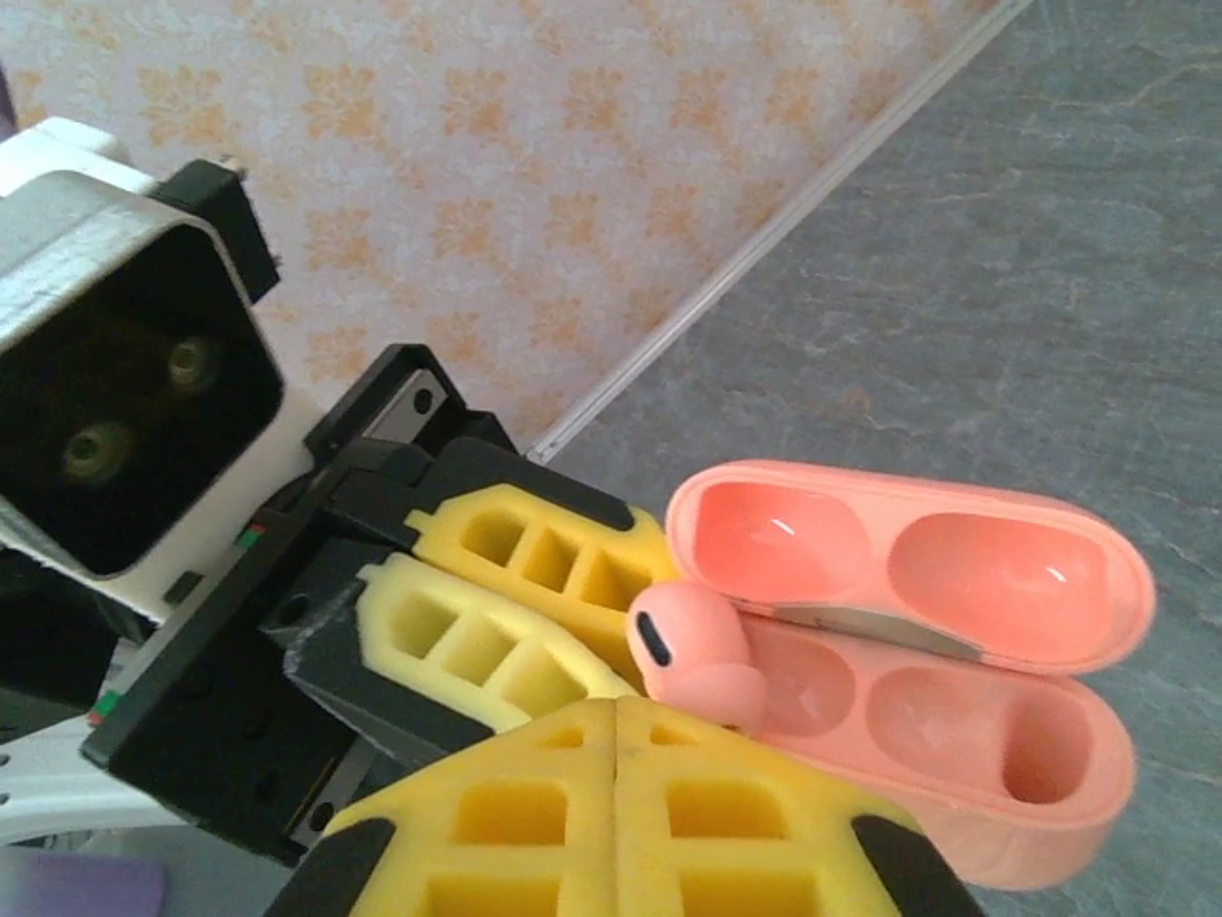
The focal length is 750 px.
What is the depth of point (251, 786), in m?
0.142
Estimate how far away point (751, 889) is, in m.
0.058
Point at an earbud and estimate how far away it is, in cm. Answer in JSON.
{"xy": [690, 648], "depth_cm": 9.6}
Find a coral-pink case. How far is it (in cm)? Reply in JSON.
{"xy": [1003, 753], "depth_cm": 9.0}
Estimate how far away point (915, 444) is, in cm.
45.6
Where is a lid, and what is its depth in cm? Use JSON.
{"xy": [999, 577], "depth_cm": 9.3}
